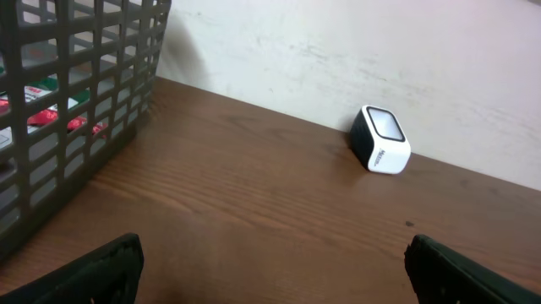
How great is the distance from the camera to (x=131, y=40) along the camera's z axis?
0.254 metres

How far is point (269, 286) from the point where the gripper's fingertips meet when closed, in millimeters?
196

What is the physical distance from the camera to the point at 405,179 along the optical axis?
54.2 centimetres

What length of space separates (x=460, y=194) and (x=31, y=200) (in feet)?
2.210

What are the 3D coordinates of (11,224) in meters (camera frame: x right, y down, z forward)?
(-0.188, 0.052, 0.196)

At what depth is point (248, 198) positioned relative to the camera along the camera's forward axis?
0.360 meters

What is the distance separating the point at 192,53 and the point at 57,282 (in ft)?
1.864

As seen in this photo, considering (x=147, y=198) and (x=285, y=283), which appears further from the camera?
(x=147, y=198)

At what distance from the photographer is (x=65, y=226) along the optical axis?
0.253 m

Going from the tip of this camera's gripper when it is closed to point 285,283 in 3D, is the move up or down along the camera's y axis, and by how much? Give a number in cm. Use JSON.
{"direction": "down", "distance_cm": 9.8}

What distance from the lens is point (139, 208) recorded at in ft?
0.969

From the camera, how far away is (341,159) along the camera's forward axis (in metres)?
0.531

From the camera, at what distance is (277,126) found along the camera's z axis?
0.563m

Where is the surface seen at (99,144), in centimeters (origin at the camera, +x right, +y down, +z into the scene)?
(-18.1, -0.8, 28.5)

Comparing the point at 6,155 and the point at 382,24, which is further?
the point at 382,24

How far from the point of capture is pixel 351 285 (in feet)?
0.971

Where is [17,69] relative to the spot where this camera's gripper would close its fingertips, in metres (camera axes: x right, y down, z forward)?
(-0.132, -0.077, 0.047)

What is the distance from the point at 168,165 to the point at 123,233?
120mm

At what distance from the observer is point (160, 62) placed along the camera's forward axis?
0.579 m

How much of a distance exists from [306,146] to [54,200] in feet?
1.275

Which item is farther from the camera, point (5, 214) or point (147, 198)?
point (147, 198)

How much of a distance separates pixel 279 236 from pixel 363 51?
421 millimetres

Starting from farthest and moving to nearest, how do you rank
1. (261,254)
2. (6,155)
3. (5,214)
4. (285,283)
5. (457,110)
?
(457,110)
(261,254)
(285,283)
(5,214)
(6,155)

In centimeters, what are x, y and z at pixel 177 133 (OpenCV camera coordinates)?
(-14.9, -2.9, 43.3)

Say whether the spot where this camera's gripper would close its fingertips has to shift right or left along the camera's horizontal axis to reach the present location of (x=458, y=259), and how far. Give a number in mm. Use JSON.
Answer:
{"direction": "right", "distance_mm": 50}

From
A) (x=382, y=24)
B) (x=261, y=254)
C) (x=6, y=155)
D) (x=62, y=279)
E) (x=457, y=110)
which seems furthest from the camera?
(x=457, y=110)

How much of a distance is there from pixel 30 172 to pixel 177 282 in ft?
0.468
